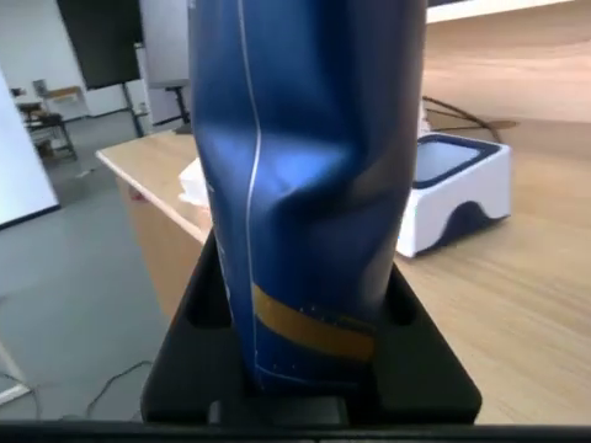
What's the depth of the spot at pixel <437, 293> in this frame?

It's roughly 30.6 cm from the lens.

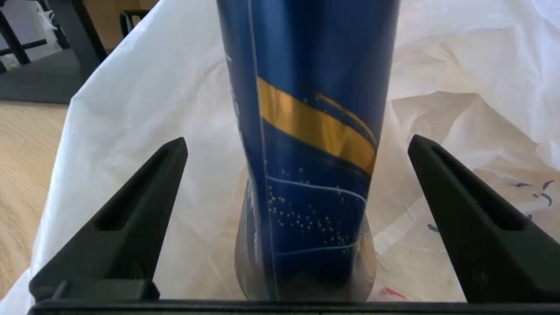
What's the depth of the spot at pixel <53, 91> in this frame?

It's roughly 36.0 cm from the lens.

